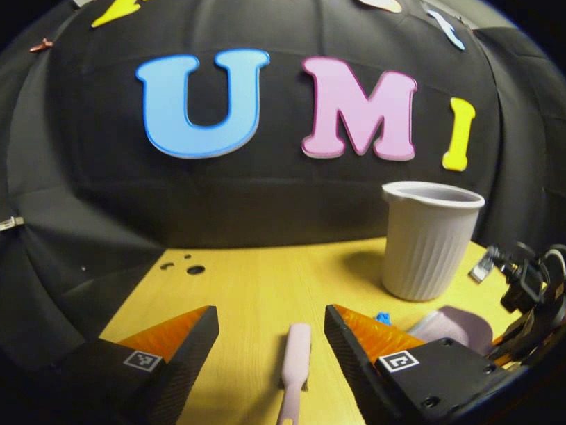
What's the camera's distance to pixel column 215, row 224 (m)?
approximately 0.586 m
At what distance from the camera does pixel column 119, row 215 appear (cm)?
approximately 50.8 cm
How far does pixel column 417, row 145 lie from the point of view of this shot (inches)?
approximately 21.8 in
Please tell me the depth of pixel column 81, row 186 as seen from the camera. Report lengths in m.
approximately 0.455 m
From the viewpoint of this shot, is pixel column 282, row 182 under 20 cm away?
no
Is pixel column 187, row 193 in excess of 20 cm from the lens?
yes
